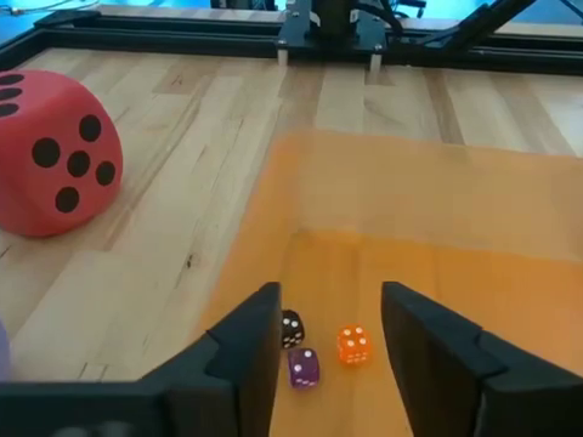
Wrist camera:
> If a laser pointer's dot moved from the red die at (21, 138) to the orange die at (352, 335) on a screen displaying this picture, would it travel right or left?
right
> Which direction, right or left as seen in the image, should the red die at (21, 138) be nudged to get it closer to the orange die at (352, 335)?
right
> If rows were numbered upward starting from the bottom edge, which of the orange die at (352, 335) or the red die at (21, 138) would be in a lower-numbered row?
the orange die
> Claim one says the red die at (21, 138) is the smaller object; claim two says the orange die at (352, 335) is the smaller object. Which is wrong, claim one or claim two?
claim one
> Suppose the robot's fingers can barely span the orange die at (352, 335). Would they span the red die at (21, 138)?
no
